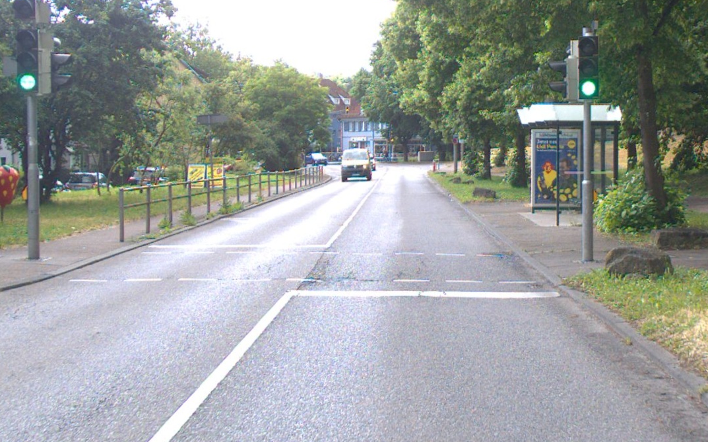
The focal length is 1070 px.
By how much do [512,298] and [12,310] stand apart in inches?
217

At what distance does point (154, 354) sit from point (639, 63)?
540 inches

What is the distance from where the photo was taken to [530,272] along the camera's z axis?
15208mm

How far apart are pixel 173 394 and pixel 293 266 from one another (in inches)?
352

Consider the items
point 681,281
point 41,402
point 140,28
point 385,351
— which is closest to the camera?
point 41,402

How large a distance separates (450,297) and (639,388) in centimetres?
525

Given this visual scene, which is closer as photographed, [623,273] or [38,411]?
[38,411]

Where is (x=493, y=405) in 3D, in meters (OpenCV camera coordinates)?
(0.90, 1.14, 6.92)

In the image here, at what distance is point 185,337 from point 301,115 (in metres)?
65.1

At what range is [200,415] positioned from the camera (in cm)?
670

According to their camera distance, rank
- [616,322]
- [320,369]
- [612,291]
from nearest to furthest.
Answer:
[320,369] < [616,322] < [612,291]

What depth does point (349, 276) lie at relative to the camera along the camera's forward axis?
14723mm

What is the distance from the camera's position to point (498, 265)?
16341 millimetres

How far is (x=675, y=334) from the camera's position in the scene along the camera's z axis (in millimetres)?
8773

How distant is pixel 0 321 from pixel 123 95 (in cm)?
1948

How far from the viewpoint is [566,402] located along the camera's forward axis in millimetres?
6920

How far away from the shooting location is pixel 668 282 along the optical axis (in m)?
12.2

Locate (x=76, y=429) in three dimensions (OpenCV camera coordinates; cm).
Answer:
(-163, 117, 651)

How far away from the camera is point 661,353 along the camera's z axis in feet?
27.0

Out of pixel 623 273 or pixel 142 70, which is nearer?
pixel 623 273

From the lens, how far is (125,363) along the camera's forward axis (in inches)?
343

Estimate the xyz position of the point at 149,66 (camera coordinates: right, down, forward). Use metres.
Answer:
(-5.95, -4.30, 31.39)
